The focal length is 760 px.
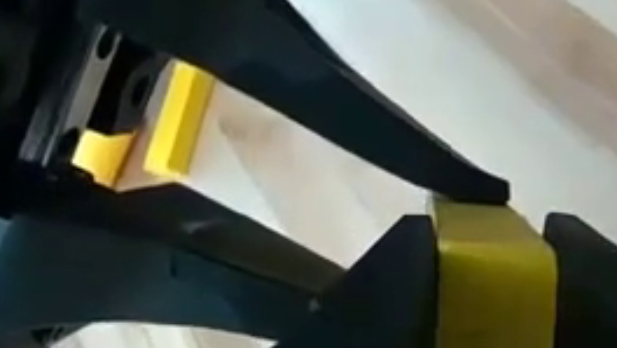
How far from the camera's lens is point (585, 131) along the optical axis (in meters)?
0.294

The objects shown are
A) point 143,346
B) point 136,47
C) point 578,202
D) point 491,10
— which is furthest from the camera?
point 143,346

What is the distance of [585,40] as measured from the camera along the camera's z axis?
1.007 ft

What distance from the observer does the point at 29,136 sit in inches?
5.78

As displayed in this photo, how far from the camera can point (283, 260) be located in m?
0.144

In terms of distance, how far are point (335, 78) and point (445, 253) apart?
4.7cm

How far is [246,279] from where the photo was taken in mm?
134

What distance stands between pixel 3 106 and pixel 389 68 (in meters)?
0.271

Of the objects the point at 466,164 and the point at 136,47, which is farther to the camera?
the point at 136,47

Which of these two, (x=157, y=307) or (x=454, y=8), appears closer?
(x=157, y=307)

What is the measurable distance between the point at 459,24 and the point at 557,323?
0.293 m

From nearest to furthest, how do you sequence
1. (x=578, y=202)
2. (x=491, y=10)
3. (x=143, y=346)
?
(x=578, y=202), (x=491, y=10), (x=143, y=346)

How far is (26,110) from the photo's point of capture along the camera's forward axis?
0.143m

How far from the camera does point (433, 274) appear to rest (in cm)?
8.6

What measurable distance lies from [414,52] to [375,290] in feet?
1.022

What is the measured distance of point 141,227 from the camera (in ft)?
0.453

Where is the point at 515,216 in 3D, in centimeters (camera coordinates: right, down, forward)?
(3.3, 0.7, 11.7)

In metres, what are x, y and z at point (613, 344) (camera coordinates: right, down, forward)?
(0.029, 0.016, 0.069)

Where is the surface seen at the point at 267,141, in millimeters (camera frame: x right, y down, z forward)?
(-22, -19, 439)

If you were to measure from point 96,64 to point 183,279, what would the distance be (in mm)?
45

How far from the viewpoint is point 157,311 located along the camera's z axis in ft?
0.449

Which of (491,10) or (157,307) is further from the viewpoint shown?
(491,10)

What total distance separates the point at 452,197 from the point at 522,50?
0.220 meters
